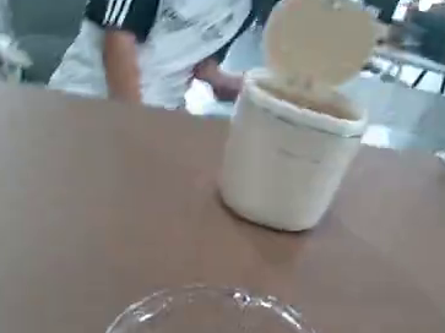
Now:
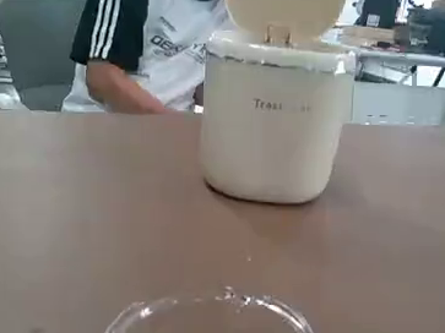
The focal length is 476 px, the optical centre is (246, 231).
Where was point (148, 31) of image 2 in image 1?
[163, 3]
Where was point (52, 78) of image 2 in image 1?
[54, 27]
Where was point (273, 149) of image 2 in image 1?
[284, 188]
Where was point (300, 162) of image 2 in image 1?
[304, 200]
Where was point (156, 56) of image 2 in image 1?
[165, 28]
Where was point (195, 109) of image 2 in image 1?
[193, 84]
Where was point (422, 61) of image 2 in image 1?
[412, 63]
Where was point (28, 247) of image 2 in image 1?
[79, 252]
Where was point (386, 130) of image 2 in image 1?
[372, 153]
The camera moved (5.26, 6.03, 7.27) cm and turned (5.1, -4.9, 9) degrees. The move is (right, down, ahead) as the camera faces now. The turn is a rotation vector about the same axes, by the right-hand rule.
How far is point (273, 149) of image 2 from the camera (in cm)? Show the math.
Same point in image 1: (284, 188)
Lens distortion: small
Without the rotation = (284, 188) rotated by (-5.1, 4.9, -9) degrees = (321, 221)
Disparity in y = 221 − 149 = 72 px
Pixels from centre = 221 − 231 = -10 px
Depth = (focal length × move down − pixels from centre × move ahead) ÷ disparity = (476 × 6.03 − (-10) × 7.27) ÷ 72 = (2870.28 − (-72.7)) ÷ 72 = 2942.98 ÷ 72 = 40.9 cm
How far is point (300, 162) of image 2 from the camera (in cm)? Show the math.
Same point in image 1: (304, 200)
Lens distortion: small
Without the rotation = (304, 200) rotated by (-5.1, 4.9, -9) degrees = (343, 230)
Disparity in y = 230 − 162 = 68 px
Pixels from centre = 230 − 231 = -1 px
Depth = (focal length × move down − pixels from centre × move ahead) ÷ disparity = (476 × 6.03 − (-1) × 7.27) ÷ 68 = (2870.28 − (-7.27)) ÷ 68 = 2877.55 ÷ 68 = 42.3 cm
